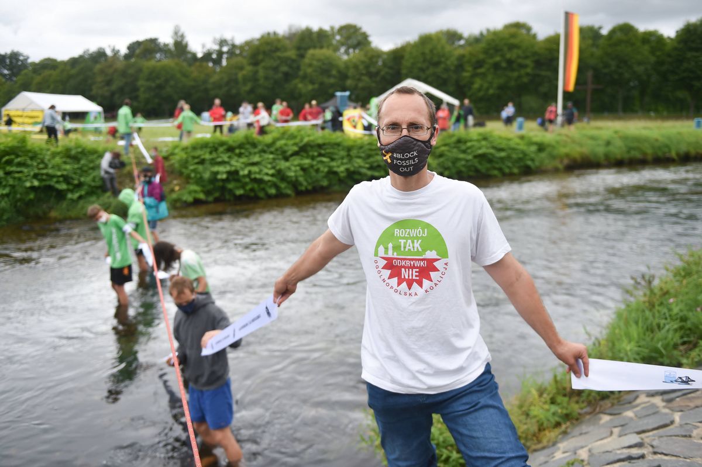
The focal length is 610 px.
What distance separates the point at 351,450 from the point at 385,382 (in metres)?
3.61

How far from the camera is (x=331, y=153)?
2489 centimetres

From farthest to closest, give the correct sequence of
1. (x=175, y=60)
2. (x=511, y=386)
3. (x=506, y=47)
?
(x=175, y=60)
(x=506, y=47)
(x=511, y=386)

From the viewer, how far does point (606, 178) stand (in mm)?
26375

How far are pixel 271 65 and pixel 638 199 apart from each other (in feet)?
188

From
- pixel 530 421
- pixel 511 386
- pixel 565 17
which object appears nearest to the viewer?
pixel 530 421

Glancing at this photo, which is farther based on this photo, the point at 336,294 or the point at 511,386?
the point at 336,294

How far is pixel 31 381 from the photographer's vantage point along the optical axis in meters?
7.84

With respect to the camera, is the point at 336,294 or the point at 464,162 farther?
the point at 464,162

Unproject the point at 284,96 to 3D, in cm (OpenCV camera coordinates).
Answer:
(-792, -1626, 7175)

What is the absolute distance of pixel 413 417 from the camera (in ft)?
9.27

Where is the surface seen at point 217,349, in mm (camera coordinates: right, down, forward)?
(-1014, 883, 4602)

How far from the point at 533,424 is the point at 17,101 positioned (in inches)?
1381

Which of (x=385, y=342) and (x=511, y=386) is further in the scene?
(x=511, y=386)

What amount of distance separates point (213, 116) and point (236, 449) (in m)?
24.5

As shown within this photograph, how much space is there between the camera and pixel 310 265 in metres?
3.24

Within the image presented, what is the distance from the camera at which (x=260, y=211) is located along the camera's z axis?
20.7 metres

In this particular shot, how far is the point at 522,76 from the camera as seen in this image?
203 feet

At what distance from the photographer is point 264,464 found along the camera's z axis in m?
5.90

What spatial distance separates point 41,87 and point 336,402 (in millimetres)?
47104

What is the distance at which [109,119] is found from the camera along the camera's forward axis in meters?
60.9

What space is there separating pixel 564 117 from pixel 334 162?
20209mm

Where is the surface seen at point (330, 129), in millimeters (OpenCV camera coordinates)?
(-997, -5000, 29125)
